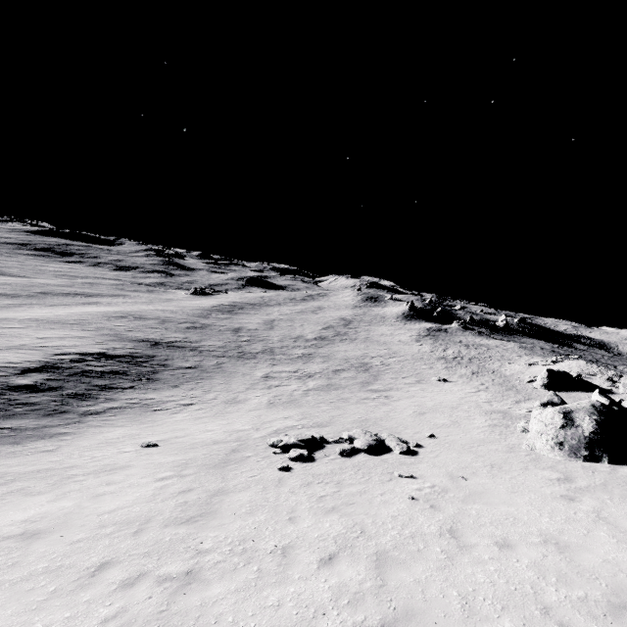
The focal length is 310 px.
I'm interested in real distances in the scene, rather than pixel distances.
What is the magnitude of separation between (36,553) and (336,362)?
1519 inches

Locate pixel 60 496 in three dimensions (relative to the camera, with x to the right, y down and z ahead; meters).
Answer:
(-8.65, 6.24, 10.71)

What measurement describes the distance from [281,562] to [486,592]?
13.7 ft

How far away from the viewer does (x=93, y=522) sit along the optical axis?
29.8 ft

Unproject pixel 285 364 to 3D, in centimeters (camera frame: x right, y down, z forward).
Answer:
(-364, 671, 4091)

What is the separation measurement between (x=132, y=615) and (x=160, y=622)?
63 centimetres

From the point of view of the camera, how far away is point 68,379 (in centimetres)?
2377

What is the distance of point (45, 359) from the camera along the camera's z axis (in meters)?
26.4

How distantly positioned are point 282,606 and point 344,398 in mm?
21984

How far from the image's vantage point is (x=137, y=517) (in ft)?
30.5

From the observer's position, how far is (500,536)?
7727 mm

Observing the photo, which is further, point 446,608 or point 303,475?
point 303,475

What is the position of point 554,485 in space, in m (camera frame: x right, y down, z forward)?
(8.07, 5.77, 10.52)

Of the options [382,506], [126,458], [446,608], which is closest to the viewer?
[446,608]

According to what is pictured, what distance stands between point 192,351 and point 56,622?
3577cm

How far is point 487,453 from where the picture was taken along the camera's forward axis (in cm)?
1399

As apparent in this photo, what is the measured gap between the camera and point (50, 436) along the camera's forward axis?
16.2 m

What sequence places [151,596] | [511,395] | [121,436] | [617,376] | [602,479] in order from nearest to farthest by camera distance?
[151,596] → [602,479] → [121,436] → [511,395] → [617,376]

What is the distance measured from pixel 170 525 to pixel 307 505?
3.92 meters

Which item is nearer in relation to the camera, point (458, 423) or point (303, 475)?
point (303, 475)

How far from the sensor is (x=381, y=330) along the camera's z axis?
69812 mm

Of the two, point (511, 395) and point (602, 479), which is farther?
point (511, 395)

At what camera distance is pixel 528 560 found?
6.79m
